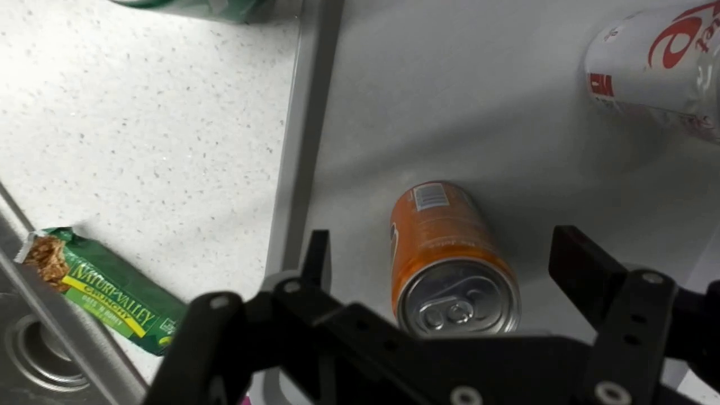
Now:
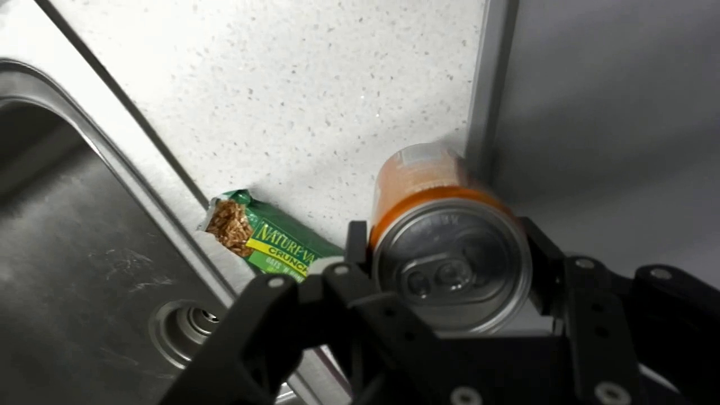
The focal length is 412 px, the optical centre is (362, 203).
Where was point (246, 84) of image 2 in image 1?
[78, 129]
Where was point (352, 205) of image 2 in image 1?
[179, 252]
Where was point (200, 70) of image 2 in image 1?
[32, 109]
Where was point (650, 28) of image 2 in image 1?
[439, 134]
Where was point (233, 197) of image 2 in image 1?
[54, 234]
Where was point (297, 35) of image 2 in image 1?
[128, 92]
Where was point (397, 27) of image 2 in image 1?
[222, 99]
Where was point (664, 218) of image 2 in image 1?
hidden
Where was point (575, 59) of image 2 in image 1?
[378, 150]
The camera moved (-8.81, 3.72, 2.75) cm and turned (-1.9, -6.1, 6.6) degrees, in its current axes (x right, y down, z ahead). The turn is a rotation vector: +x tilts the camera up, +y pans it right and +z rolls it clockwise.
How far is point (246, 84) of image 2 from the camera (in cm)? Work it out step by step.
Same point in image 1: (78, 129)
Lens distortion: small
Corrected for the turn = (78, 129) rotated by (1.9, 6.1, -6.6) degrees = (130, 149)
Parallax in x = 130 − 246 = -116 px
Pixels from centre = 130 − 362 = -232 px
Depth = (focal length × move right − pixels from centre × move ahead) ÷ parallax = (412 × (-8.81) − (-232) × 2.75) ÷ (-116) = (-3629.72 − (-638)) ÷ (-116) = -2991.72 ÷ (-116) = 25.8 cm
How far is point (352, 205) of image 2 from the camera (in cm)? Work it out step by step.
Same point in image 1: (179, 252)
Lens distortion: small
Corrected for the turn = (179, 252) rotated by (1.9, 6.1, -6.6) degrees = (236, 254)
Parallax in x = 236 − 352 = -116 px
Pixels from centre = 236 − 362 = -126 px
Depth = (focal length × move right − pixels from centre × move ahead) ÷ parallax = (412 × (-8.81) − (-126) × 2.75) ÷ (-116) = (-3629.72 − (-346.5)) ÷ (-116) = -3283.22 ÷ (-116) = 28.3 cm
